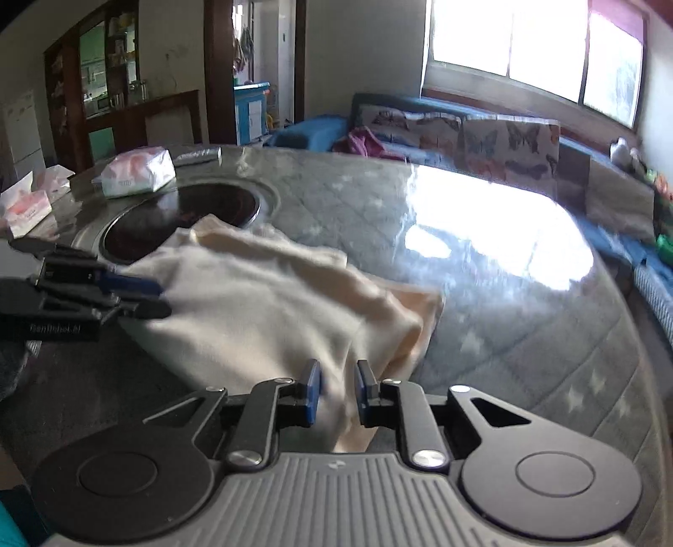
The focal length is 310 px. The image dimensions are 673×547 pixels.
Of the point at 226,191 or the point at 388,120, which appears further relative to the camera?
the point at 388,120

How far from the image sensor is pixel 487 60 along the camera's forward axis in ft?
6.08

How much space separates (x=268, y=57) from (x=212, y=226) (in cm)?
439.2

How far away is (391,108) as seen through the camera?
5.470ft

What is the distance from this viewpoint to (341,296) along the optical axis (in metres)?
0.23

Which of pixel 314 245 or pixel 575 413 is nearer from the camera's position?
pixel 575 413

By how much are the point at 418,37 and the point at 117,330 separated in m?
2.15

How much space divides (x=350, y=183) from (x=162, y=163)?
0.34 m

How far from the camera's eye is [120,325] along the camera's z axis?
0.757 ft

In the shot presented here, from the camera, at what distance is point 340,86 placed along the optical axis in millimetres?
1756

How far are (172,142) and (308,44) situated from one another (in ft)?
4.81

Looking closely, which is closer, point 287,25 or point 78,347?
point 78,347

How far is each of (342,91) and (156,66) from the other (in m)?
1.74

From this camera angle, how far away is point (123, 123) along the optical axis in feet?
5.35

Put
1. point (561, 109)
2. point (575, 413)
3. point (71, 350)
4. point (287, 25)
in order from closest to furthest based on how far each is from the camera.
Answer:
1. point (575, 413)
2. point (71, 350)
3. point (561, 109)
4. point (287, 25)

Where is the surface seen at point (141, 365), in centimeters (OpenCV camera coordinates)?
(-15.0, 5.6, 20.3)

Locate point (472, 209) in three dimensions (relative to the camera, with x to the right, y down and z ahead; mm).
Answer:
(205, -126, 431)

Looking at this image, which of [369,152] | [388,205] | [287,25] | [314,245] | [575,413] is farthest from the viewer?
[287,25]

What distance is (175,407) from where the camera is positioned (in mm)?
74

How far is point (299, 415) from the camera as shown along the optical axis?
0.298 ft

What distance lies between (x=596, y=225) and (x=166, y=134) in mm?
3274

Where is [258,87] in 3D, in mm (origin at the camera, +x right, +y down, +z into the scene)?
(-835, -2183, 2756)

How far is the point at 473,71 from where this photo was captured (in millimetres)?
1865
